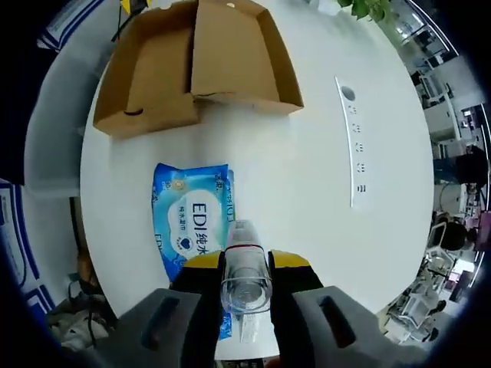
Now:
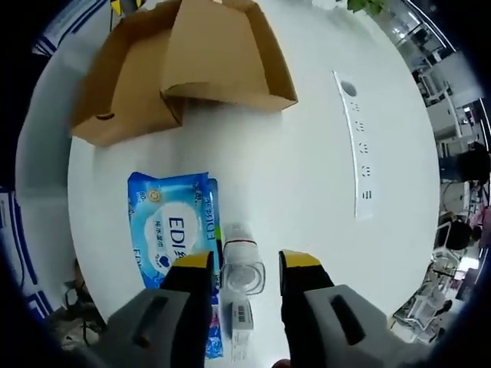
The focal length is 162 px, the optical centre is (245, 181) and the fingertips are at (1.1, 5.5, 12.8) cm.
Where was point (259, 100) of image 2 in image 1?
[270, 106]
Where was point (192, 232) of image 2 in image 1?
[214, 216]
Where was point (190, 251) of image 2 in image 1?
[211, 233]
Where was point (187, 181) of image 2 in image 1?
[210, 171]
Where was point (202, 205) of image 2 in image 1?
[224, 192]
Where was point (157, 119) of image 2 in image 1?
[182, 117]
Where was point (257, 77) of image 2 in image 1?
[269, 85]
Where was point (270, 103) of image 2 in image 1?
[279, 108]
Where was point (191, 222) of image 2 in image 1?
[213, 207]
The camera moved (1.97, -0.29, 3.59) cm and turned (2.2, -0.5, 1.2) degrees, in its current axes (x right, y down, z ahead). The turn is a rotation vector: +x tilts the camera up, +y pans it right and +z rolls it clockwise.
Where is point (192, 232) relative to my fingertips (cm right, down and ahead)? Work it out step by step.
In image 1: (214, 216)
Lens distortion: too large to triangulate
Estimated depth ≈ 16.7 cm
Right of the camera ≈ -5.9 cm
Down from the camera ≈ 5.7 cm
From the fingertips = (right, down, depth) − fingertips = (-5.9, 5.7, 16.7) − (1.1, 5.5, 12.8) = (-7.0, 0.2, 3.9) cm
Between the fingers? no
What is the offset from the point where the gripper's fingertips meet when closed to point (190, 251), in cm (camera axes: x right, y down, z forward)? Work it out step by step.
In image 1: (211, 233)
Lens distortion: too large to triangulate
Estimated depth ≈ 16.7 cm
Right of the camera ≈ -6.4 cm
Down from the camera ≈ 8.2 cm
From the fingertips = (right, down, depth) − fingertips = (-6.4, 8.2, 16.7) − (1.1, 5.5, 12.8) = (-7.5, 2.7, 3.9) cm
Between the fingers? no
